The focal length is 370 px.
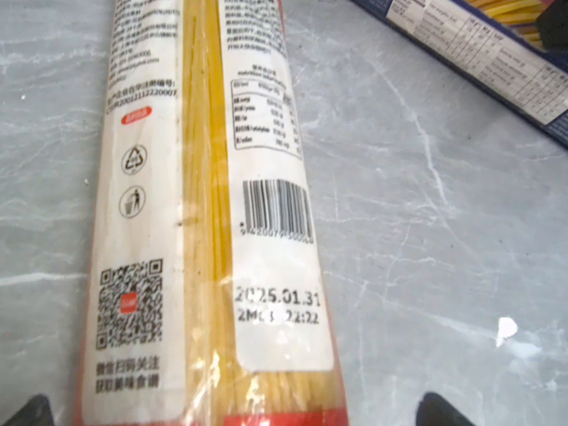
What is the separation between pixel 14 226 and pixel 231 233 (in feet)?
0.29

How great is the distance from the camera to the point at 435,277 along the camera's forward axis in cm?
16.6

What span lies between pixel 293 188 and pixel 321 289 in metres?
0.03

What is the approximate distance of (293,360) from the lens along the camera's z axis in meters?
0.11

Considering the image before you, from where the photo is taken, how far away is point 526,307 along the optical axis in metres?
0.17

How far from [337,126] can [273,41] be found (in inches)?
1.95

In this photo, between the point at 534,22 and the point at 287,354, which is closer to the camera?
the point at 287,354

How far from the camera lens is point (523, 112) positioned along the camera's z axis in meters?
0.21

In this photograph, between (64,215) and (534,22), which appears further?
(534,22)

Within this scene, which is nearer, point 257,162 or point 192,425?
point 192,425

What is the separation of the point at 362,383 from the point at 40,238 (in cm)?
13.2

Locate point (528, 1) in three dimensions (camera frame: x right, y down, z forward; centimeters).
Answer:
(11.4, -9.4, 19.2)

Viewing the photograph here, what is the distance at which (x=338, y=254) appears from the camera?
161 mm

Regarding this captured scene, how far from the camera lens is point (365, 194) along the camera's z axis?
0.575 feet

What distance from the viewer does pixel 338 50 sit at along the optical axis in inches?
8.26

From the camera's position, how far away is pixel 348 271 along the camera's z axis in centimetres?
15.9

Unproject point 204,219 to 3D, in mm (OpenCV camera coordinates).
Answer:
(-26, 2, 119)

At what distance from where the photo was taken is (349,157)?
0.18 metres

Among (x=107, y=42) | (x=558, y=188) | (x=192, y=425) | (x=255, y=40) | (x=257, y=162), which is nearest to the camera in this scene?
(x=192, y=425)

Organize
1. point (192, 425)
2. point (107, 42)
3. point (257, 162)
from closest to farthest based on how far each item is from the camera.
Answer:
point (192, 425) → point (257, 162) → point (107, 42)

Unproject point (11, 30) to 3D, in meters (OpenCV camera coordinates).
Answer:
(-0.137, -0.086, 0.169)

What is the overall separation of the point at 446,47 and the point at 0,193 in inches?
8.88

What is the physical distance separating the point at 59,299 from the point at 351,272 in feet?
0.37
